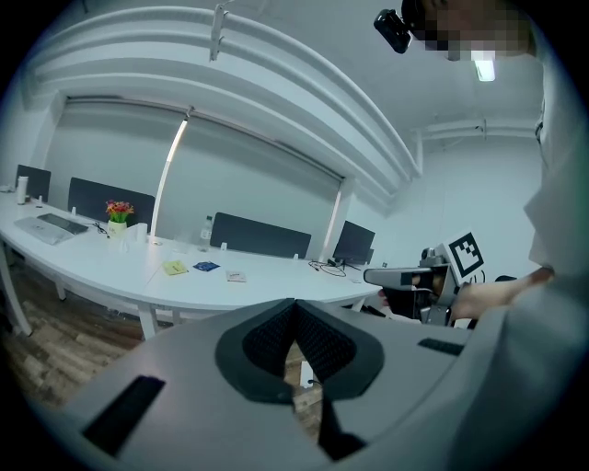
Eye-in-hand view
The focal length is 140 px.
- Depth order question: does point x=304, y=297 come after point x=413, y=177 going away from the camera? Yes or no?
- No
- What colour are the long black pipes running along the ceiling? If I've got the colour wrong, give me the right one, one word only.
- White
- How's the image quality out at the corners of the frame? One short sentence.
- The corners are dark from the fisheye lens's heavy vignetting.
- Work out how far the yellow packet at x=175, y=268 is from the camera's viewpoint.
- About 46.5 centimetres
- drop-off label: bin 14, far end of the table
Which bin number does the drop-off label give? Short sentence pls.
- The drop-off label says bin 14.
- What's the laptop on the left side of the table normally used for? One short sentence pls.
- It's normally used for computing work like typing, browsing and running software.
